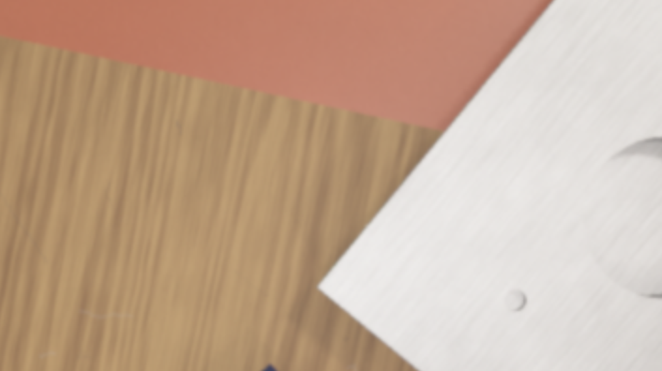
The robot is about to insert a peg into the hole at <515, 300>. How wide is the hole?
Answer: 0.7 cm
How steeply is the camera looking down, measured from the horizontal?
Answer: 86°
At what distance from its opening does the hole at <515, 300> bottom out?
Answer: 0.4 cm
